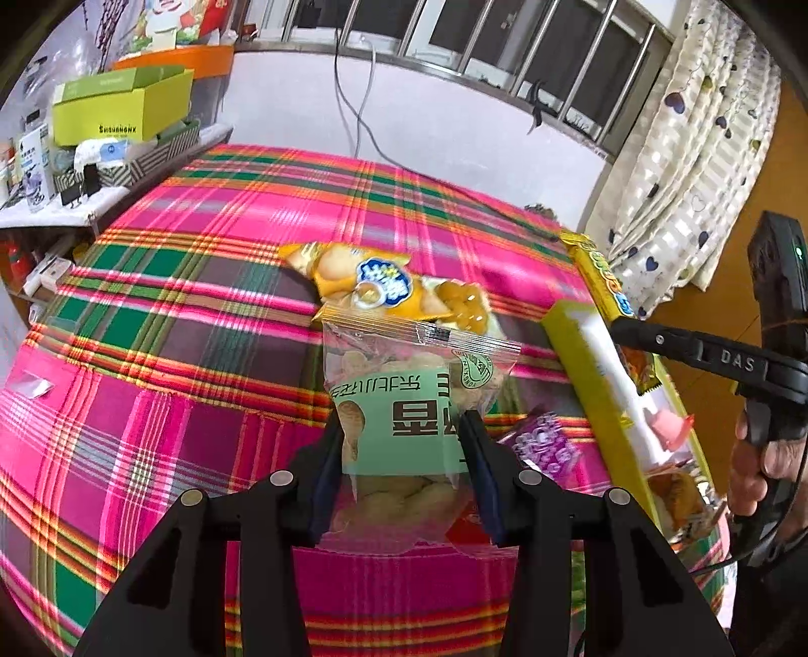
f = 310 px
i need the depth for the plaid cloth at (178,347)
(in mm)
169
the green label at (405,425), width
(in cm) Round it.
3
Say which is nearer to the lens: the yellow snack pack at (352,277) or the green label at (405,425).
green label
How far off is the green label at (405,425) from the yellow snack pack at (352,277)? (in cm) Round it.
12
